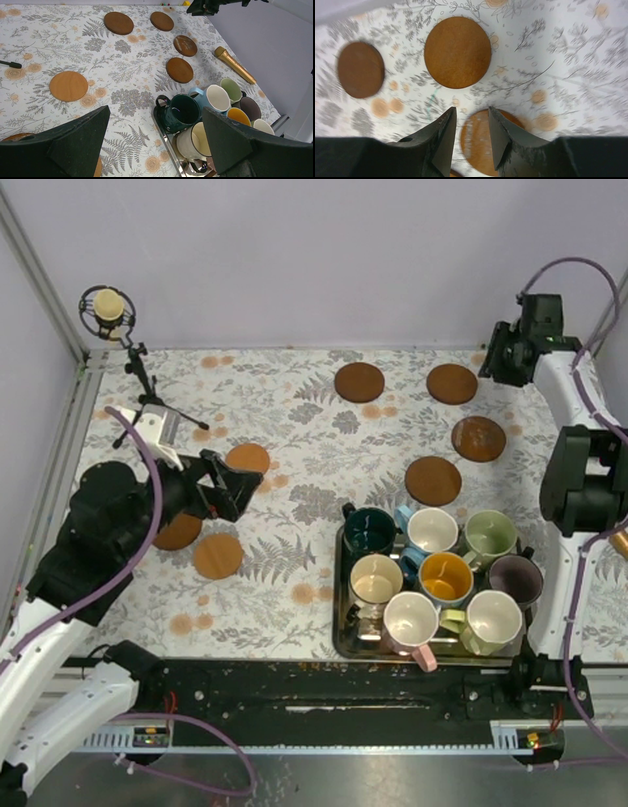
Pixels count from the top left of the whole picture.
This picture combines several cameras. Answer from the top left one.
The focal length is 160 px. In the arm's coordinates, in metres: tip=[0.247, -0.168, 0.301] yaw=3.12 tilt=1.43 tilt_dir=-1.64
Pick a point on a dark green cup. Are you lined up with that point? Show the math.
Dark green cup: pixel (182, 110)
Going straight down, the gripper lands at: (112, 156)
Offset right in the picture ≈ 0.184 m
Offset up in the picture ≈ 0.138 m
Picture right, in the arm's axes = (cos(yaw), sin(yaw)) = (cos(3.12), sin(3.12)) = (-1.000, 0.022)
Picture up, in the arm's axes = (-sin(yaw), cos(yaw)) = (-0.022, -1.000)
Move = offset right × picture right + offset up × picture up = 0.184 × (-1.000, 0.022) + 0.138 × (-0.022, -1.000) = (-0.187, -0.134) m
New position = tip + move = (0.247, -0.168) + (-0.187, -0.134) = (0.060, -0.302) m
Length of the move = √((-0.187)² + (-0.134)²) = 0.230 m
Lined up (within 0.02 m)? 0.230 ≥ 0.02, so no
